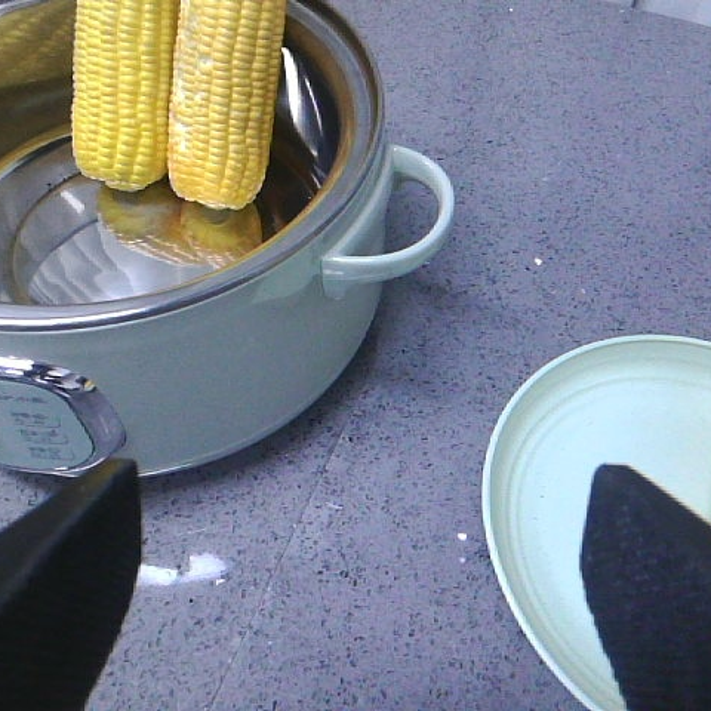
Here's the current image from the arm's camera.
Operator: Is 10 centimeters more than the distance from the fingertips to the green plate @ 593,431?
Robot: no
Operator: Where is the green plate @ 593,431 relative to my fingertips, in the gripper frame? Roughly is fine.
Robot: 0.11 meters to the right, 0.11 meters down, 0.22 meters forward
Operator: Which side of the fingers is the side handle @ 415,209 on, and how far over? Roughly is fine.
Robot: 0.03 meters to the right
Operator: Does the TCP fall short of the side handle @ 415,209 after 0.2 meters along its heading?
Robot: yes
